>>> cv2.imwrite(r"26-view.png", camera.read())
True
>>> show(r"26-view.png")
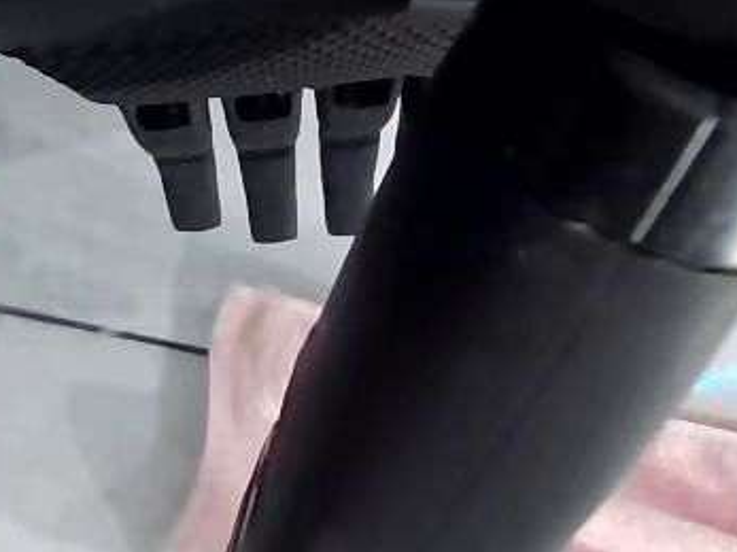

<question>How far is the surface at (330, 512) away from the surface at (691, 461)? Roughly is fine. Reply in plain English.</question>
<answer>Between the surface at (330, 512) and the surface at (691, 461), the distance is 318mm.</answer>
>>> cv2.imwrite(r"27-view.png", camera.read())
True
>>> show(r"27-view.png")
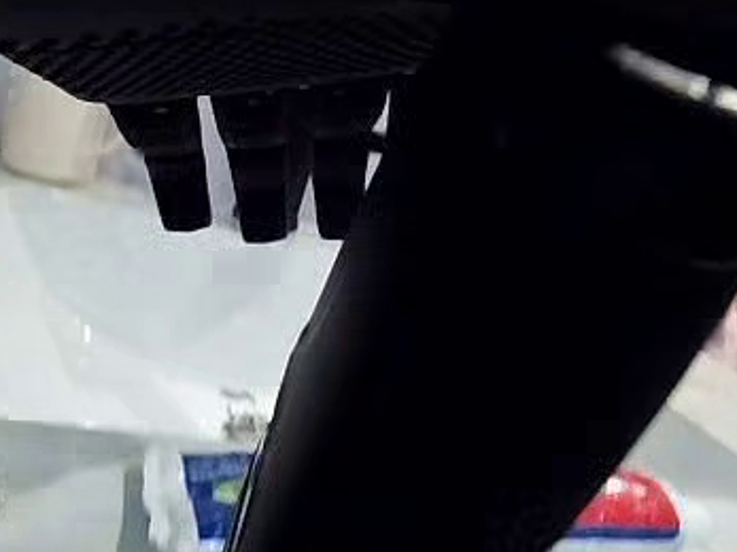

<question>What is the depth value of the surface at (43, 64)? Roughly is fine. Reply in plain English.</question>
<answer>From the lens, the surface at (43, 64) is about 66mm away.</answer>
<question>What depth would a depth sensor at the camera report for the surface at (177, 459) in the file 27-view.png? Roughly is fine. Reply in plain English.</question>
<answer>The surface at (177, 459) in the file 27-view.png lies at roughly 198mm from the camera.</answer>
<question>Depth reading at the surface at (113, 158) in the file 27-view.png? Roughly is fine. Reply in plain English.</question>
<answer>The range from the camera to the surface at (113, 158) in the file 27-view.png is 528mm.</answer>
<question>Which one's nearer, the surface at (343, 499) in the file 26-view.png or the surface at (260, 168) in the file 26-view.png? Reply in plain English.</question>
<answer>Between the surface at (343, 499) in the file 26-view.png and the surface at (260, 168) in the file 26-view.png, the lens is nearest to the surface at (343, 499) in the file 26-view.png.</answer>
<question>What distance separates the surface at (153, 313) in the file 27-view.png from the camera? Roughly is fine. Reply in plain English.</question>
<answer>The image puts the surface at (153, 313) in the file 27-view.png at a depth of 515mm.</answer>
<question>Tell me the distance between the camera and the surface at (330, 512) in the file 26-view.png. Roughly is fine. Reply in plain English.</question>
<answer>The surface at (330, 512) in the file 26-view.png lies at roughly 62mm from the camera.</answer>
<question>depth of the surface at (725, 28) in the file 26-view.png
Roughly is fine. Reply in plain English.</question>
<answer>The image puts the surface at (725, 28) in the file 26-view.png at a depth of 47mm.</answer>
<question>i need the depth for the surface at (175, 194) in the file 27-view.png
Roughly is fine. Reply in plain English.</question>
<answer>Seen from the camera, the surface at (175, 194) in the file 27-view.png lies at a depth of 152mm.</answer>
